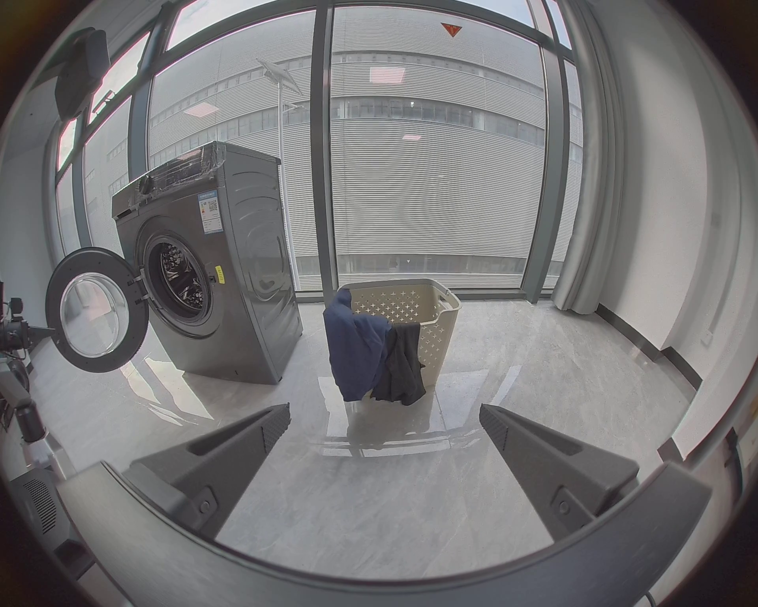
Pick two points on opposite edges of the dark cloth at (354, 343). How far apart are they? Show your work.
Actual size ≈ 14.9 cm
Edge pixels: (328, 348), (385, 339)
Size in the image = sqrt((385 - 328)^2 + (348 - 339)^2) = 58 px
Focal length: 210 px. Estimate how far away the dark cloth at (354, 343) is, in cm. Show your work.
Depth = focal length * actual size / size in the image = 210 * 14.9 / 58 = 53.9 cm
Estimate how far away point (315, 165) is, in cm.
89.1
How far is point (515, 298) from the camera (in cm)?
141.5
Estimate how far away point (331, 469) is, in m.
0.48
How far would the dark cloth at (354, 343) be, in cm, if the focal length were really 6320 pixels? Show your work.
Depth = focal length * actual size / size in the image = 6320 * 14.9 / 58 = 1623.6 cm
